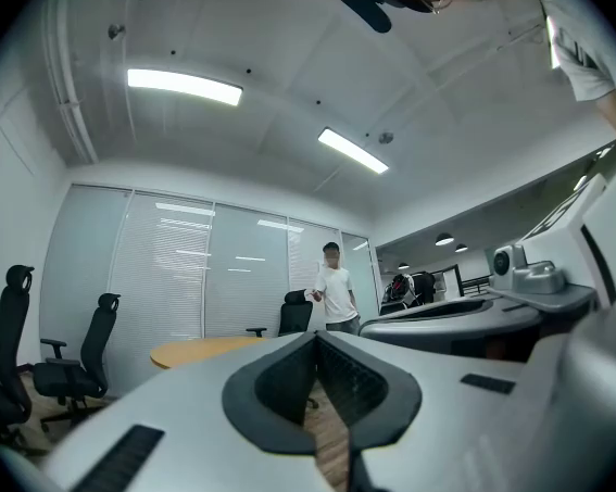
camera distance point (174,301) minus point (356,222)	-6.6 feet
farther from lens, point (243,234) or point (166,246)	Point (243,234)
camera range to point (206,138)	7.1 feet
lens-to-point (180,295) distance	4.8 feet
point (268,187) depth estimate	8.3 feet
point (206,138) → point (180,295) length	8.0 feet
